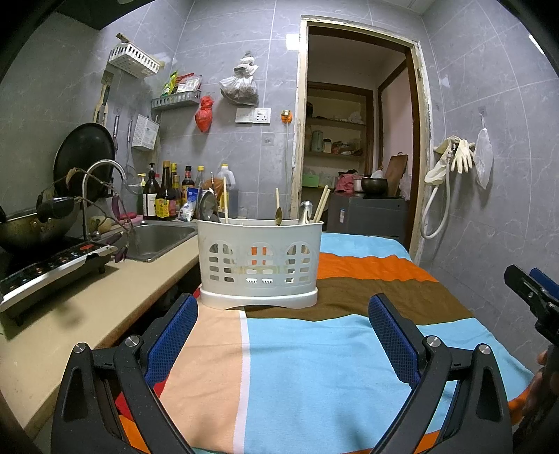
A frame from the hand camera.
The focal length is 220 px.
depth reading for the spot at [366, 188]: 153 centimeters
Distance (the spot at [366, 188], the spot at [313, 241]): 142 centimeters
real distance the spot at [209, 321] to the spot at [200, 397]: 13 centimeters
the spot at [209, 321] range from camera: 26 centimeters
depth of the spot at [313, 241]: 31 centimeters
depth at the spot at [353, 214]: 138 centimeters
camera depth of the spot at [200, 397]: 14 centimeters
